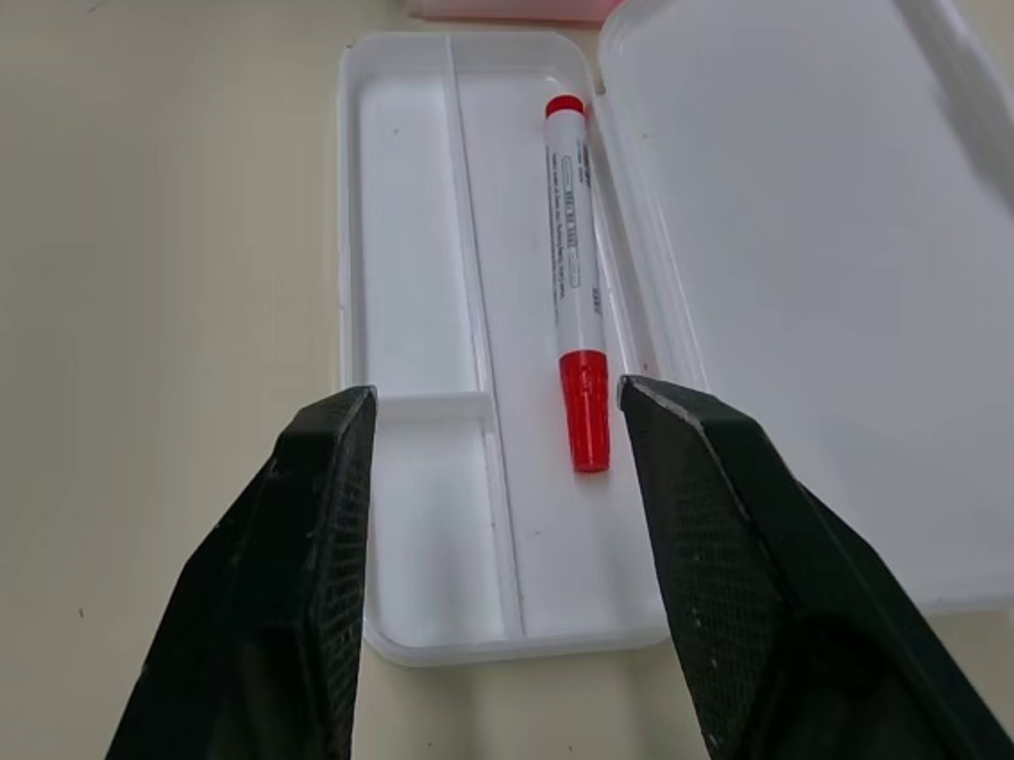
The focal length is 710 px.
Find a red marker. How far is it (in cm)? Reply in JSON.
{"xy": [567, 142], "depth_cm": 23.1}
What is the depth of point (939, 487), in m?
0.148
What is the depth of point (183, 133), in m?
0.237
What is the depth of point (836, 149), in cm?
18.1
